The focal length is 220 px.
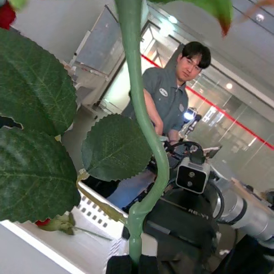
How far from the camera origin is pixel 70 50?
11.131ft

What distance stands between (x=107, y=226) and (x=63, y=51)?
119.36 inches

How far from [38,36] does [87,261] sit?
2.75 metres

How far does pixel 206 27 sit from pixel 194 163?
4.49 meters

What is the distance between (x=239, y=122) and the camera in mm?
5140

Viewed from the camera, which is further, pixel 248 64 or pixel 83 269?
pixel 248 64

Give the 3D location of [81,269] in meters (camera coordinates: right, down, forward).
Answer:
(-0.154, 0.371, 0.600)

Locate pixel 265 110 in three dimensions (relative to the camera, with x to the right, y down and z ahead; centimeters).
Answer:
(283.8, -58.5, 498.3)

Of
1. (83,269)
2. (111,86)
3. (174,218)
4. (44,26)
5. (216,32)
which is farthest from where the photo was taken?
(111,86)

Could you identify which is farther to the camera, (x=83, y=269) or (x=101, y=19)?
(x=101, y=19)

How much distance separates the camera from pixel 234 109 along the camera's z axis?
513.9 cm

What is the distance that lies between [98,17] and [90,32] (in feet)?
0.91

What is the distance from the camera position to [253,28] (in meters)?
3.29

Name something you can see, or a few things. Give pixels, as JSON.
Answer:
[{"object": "red flower", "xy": [143, 127]}]

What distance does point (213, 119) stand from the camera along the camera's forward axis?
5258 mm

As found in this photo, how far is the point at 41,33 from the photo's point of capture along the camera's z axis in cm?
270.7

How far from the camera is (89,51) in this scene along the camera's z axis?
385.2 cm

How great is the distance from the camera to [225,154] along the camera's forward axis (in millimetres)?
5267
